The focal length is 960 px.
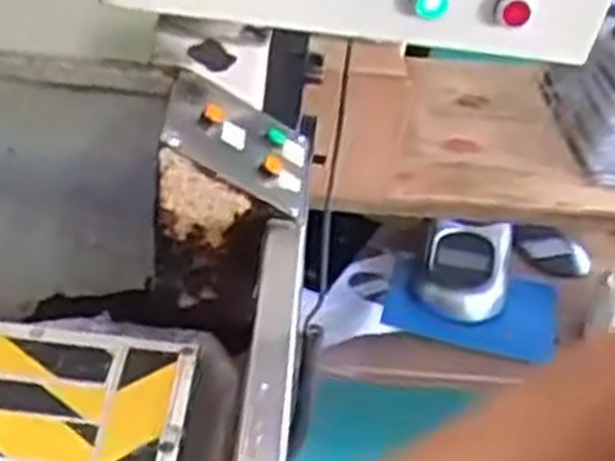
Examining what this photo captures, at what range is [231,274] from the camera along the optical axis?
0.788 meters

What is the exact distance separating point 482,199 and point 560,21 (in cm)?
68.5

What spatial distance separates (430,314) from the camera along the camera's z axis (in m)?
1.755

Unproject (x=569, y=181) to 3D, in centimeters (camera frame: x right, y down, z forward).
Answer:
(39.7, -7.4, 151.0)

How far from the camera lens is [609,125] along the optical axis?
4.916ft

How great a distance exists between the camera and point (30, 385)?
67.1 cm

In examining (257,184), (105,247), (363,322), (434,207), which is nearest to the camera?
(257,184)

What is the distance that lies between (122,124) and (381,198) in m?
0.712

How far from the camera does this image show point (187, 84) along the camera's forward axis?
82.2 centimetres

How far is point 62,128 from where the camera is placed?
85.3 centimetres

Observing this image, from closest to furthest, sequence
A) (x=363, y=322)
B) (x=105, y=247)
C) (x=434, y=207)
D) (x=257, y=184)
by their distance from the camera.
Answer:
1. (x=257, y=184)
2. (x=105, y=247)
3. (x=434, y=207)
4. (x=363, y=322)

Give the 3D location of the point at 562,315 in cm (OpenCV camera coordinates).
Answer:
(46.2, 15.7, 178.6)

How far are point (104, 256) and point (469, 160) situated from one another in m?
0.791

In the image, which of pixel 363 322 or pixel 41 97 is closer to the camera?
pixel 41 97

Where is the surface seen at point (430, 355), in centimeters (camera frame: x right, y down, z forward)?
(21.7, 22.3, 171.3)

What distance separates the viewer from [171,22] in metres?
0.820

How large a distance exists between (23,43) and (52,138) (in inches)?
33.26

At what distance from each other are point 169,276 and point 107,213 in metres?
0.156

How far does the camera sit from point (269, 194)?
0.760 meters

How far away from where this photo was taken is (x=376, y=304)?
179.4cm

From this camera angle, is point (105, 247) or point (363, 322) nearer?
point (105, 247)

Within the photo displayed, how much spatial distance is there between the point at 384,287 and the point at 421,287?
74mm
